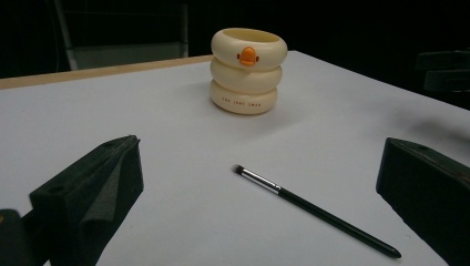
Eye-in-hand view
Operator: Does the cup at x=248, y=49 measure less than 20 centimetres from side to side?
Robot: Yes.
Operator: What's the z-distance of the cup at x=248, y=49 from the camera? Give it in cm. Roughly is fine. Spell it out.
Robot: Twenty-nine centimetres.
